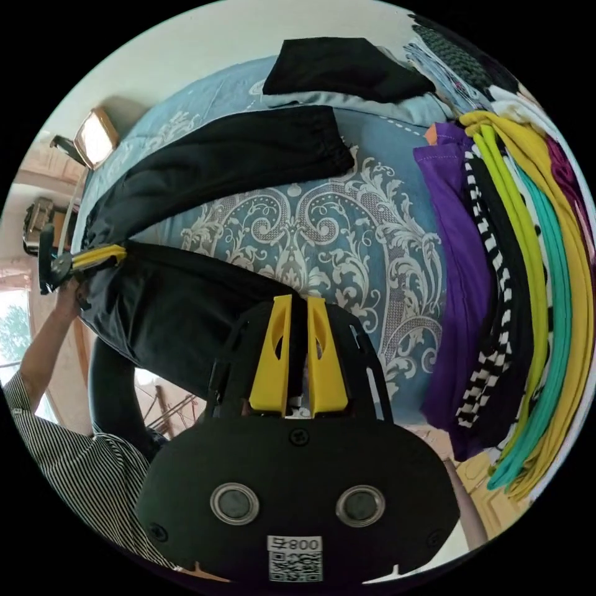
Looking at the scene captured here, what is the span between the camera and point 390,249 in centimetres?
17.2

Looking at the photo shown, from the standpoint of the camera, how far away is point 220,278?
0.655 feet

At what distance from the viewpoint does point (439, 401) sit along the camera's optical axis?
0.132 m

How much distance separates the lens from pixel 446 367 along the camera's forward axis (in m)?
0.133

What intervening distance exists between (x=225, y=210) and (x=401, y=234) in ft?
0.731

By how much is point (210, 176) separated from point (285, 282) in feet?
0.662

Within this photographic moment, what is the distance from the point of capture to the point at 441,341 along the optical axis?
145 mm

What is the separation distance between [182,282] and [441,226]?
0.322m

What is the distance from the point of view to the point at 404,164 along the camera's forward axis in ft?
0.523

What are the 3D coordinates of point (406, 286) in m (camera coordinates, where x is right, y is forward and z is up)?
(0.117, 0.171, 0.020)

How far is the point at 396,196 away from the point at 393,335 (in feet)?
0.531

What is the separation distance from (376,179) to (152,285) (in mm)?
347

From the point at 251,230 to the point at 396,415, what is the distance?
11.65 inches

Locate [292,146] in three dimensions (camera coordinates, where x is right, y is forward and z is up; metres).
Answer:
(-0.010, 0.169, 0.201)

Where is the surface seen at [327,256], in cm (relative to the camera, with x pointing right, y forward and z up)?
(2.9, 18.3, 5.2)

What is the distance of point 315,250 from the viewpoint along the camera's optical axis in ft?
0.607

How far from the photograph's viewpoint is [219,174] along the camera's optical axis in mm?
193

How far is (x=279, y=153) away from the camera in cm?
17.3
